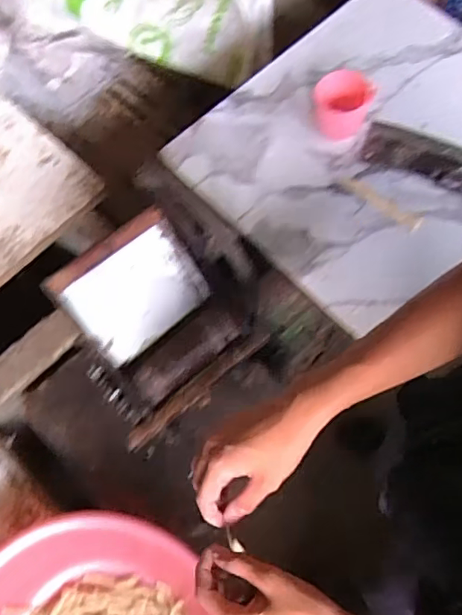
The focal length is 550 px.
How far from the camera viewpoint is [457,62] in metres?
0.910

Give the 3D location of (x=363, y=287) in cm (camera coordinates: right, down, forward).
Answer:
(17.9, -2.4, 76.8)

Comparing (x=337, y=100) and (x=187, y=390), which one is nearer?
(x=187, y=390)

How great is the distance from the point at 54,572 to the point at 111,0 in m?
1.194

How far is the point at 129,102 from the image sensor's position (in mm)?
1457

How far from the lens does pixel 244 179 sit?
854mm

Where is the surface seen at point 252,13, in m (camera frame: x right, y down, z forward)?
(0.043, -0.619, 1.249)

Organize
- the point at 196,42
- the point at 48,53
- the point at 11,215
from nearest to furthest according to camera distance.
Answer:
1. the point at 11,215
2. the point at 196,42
3. the point at 48,53

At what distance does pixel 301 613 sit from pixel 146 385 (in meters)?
0.360

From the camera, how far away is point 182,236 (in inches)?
29.82

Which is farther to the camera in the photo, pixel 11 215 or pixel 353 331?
pixel 11 215

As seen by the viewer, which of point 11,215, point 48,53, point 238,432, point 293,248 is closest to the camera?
point 293,248

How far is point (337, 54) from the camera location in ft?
3.034

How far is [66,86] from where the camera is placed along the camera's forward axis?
1446 millimetres

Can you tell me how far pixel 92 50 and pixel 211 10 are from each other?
335mm

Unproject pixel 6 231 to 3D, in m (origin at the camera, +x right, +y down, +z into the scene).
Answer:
(-0.440, -0.146, 1.086)

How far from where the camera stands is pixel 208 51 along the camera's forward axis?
1.273m

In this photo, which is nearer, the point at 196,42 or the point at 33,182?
the point at 33,182

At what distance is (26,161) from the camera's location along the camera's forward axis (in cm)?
116.0

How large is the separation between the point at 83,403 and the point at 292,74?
2.132ft

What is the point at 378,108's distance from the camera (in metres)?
0.871

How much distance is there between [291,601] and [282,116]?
2.309ft

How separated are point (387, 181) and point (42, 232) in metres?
0.647
